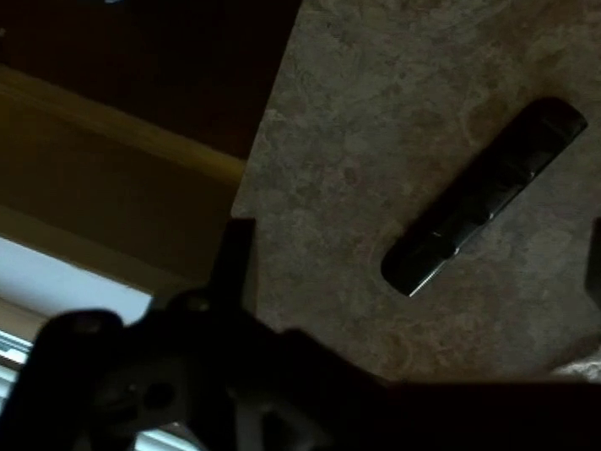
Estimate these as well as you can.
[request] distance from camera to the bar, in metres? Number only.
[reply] 0.529
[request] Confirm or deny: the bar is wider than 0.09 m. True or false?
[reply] False
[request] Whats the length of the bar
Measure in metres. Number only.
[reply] 0.224
